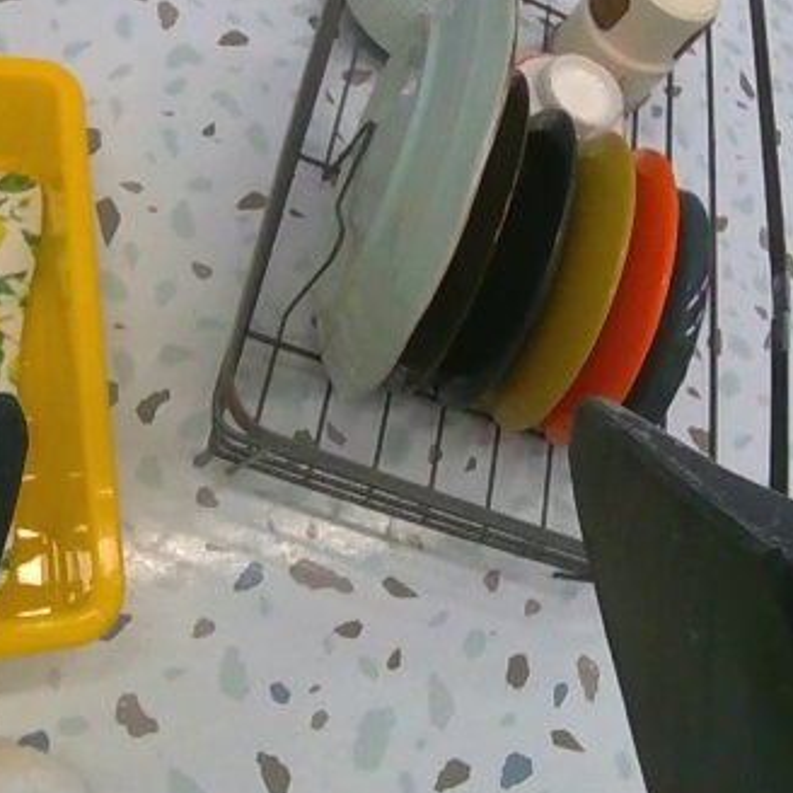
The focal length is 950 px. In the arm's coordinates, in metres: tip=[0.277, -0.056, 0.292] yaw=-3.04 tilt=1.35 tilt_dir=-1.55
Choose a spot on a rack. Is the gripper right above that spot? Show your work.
Rack: at (431, 450)
Spot straight below the gripper: (96, 610)
Error right in the picture ≈ 0.165 m
Error up in the picture ≈ 0.093 m
Picture right, in the arm's axes = (cos(yaw), sin(yaw)) = (cos(-3.04), sin(-3.04)) = (-0.995, -0.101)
Picture up, in the arm's axes = (-sin(yaw), cos(yaw)) = (0.101, -0.995)
Move = error right · picture right + error up · picture up = 0.165 · (-0.995, -0.101) + 0.093 · (0.101, -0.995) = (-0.155, -0.109) m
Goal = tip + move = (0.277, -0.056) + (-0.155, -0.109) = (0.122, -0.165) m
Length of the move = √((-0.155)² + (-0.109)²) = 0.189 m
Lined up (within 0.02 m)? 0.189 ≥ 0.02, so no
